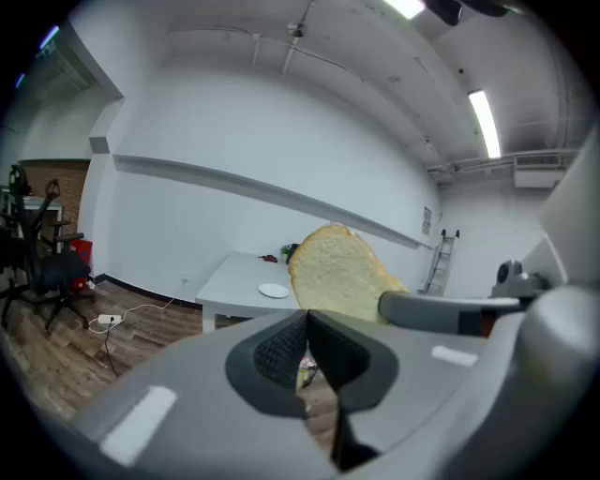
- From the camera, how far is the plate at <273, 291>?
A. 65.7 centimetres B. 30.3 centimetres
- A
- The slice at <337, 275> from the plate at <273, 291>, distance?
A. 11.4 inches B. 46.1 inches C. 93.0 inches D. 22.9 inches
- D
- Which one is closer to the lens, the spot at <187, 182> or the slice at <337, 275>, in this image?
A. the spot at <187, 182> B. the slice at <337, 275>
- B
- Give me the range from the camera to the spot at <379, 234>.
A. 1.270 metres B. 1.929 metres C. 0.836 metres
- B
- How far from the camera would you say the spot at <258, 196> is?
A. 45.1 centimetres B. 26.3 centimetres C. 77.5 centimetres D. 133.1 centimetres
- D
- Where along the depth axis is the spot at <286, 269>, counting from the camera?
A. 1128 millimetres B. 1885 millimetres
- A
